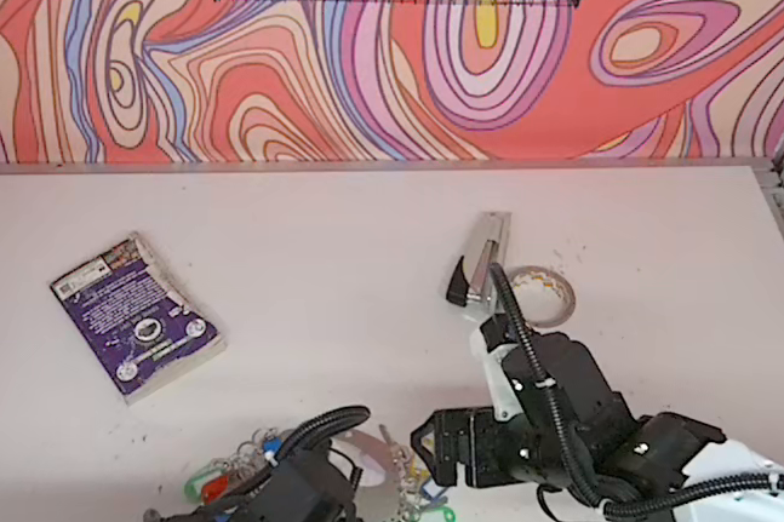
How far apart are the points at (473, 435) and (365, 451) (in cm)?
23.0
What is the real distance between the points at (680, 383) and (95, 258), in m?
0.715
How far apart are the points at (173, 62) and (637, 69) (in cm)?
61.3
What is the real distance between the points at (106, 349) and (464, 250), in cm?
46.1
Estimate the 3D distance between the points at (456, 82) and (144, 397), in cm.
57.5
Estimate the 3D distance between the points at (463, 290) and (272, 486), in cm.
46.9
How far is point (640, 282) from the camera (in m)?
1.132
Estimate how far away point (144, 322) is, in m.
1.037
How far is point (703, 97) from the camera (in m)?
1.218
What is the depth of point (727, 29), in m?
1.134
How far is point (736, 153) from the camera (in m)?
1.293
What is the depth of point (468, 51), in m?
1.158
